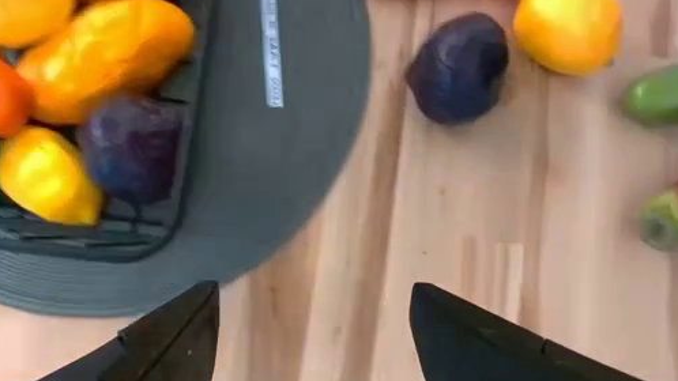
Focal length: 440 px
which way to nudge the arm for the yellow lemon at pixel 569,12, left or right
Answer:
right
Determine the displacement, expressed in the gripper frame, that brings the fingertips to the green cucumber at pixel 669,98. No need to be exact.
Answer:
right 23 centimeters, up 4 centimeters, forward 19 centimeters
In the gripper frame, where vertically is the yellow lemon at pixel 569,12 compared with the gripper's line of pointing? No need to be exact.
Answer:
up 9 centimeters
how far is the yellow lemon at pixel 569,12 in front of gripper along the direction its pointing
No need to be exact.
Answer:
19 centimeters
